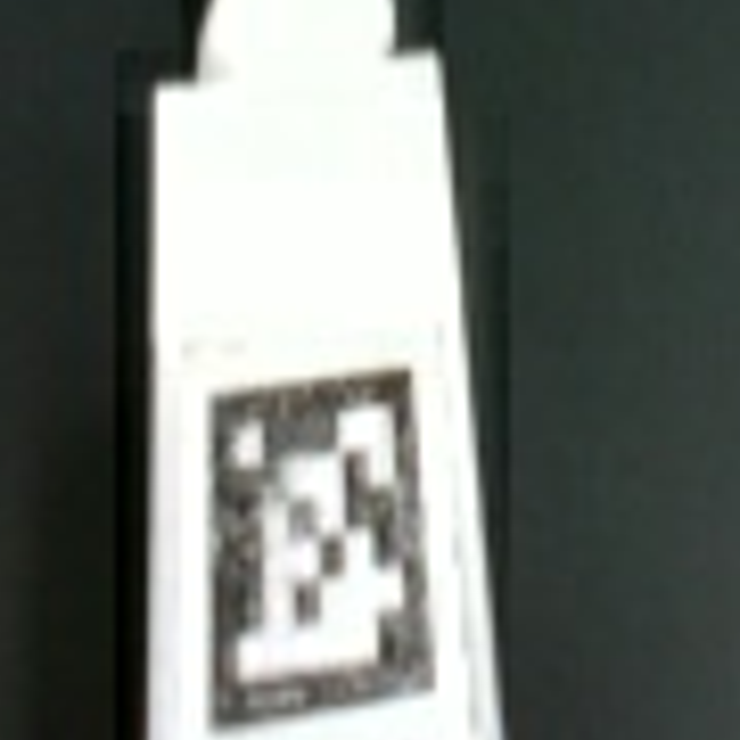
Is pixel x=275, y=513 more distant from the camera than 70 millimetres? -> yes
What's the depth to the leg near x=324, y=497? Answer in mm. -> 117 millimetres
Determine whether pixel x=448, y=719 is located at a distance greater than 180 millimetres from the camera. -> no
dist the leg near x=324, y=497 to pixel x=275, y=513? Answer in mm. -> 4 millimetres
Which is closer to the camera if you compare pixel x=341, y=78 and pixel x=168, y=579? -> pixel x=168, y=579
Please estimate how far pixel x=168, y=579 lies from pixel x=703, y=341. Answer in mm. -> 77 millimetres
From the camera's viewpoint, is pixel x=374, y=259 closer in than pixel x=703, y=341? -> yes
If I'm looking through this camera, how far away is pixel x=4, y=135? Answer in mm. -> 171 millimetres
